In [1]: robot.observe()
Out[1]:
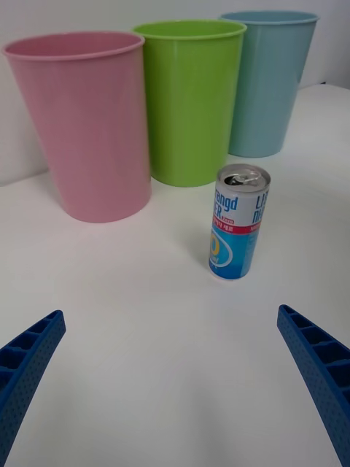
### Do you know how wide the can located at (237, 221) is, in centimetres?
5.0 cm

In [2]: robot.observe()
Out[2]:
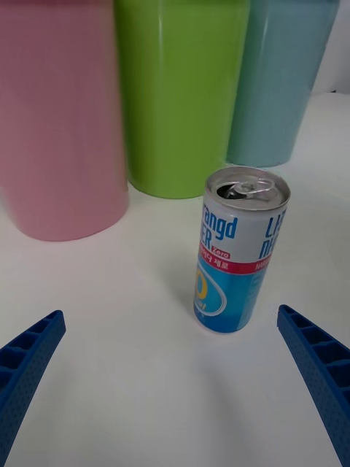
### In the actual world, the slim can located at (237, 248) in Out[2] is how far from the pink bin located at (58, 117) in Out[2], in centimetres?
18.9 cm

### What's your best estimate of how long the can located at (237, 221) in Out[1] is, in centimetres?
13.5 cm

